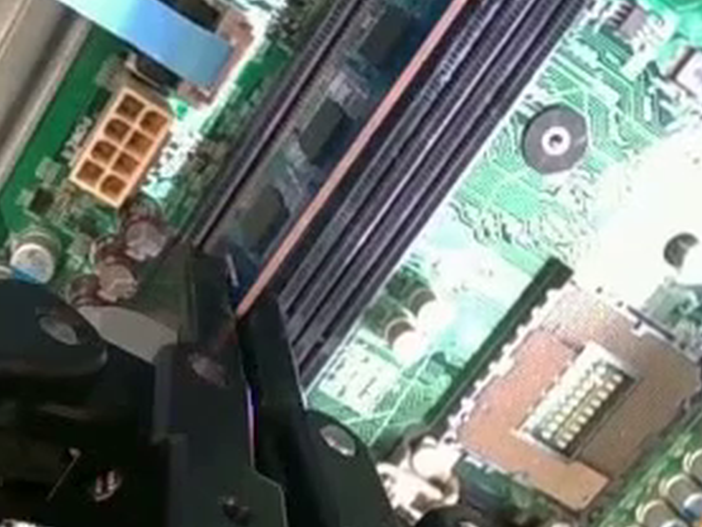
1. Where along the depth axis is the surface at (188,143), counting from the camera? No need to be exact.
The camera is separated from the surface at (188,143) by 7 inches.
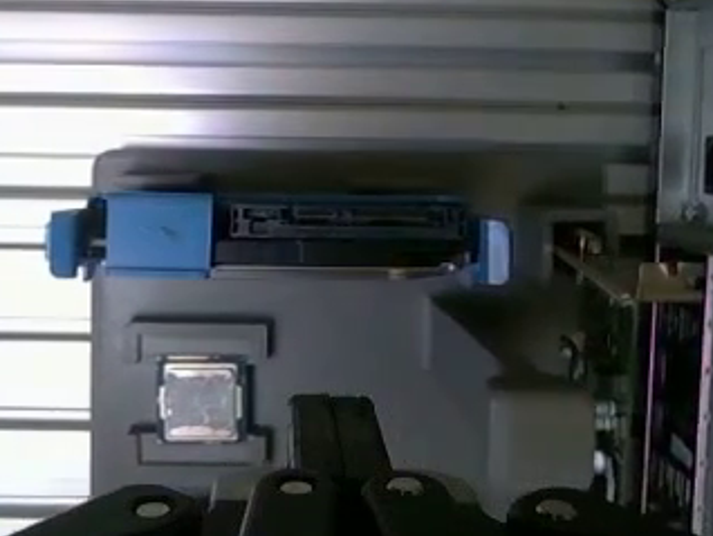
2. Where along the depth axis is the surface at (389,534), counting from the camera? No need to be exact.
The camera is separated from the surface at (389,534) by 4 inches.
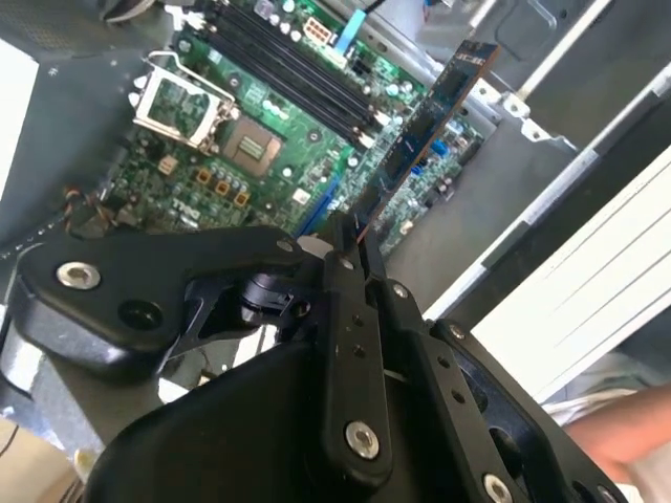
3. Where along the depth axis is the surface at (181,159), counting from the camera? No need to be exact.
The camera is separated from the surface at (181,159) by 14 inches.
